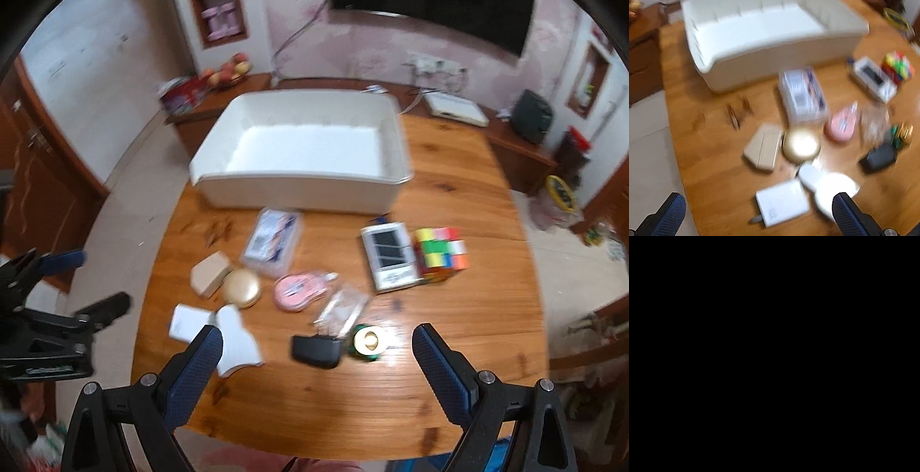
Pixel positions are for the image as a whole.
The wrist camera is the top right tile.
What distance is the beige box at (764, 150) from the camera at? 10.3 in
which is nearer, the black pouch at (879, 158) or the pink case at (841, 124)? the black pouch
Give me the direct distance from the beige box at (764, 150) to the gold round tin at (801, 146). 2.1 in
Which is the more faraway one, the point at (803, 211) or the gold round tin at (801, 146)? the gold round tin at (801, 146)
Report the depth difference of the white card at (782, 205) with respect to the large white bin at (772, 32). -7.1 in
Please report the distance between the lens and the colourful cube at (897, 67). 12.8 in
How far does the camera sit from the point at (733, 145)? 11.0 in
